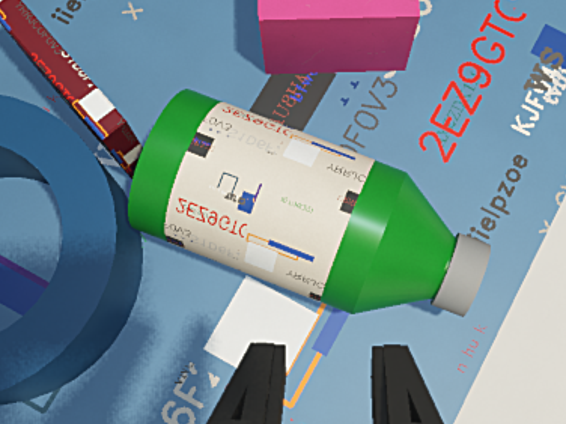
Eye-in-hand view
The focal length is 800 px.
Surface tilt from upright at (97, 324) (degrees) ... 0
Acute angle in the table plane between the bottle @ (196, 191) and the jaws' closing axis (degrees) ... 20
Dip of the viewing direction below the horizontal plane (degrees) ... 76
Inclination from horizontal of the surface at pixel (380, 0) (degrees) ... 0
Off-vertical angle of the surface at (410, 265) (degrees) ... 51
